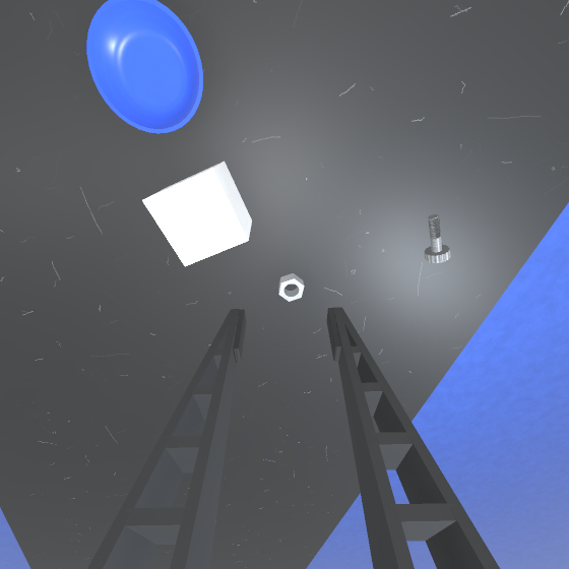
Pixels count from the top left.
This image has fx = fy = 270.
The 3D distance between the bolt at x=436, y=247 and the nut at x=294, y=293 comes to sixteen centimetres.
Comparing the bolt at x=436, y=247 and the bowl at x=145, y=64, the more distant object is the bolt.
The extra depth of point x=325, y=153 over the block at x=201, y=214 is four centimetres.
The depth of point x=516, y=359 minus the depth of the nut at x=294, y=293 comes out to ninety-nine centimetres.
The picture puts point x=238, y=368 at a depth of thirty-seven centimetres.
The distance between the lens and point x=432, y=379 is forty centimetres.
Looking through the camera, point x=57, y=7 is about nineteen centimetres away.
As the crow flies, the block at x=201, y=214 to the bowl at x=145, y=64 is twelve centimetres.
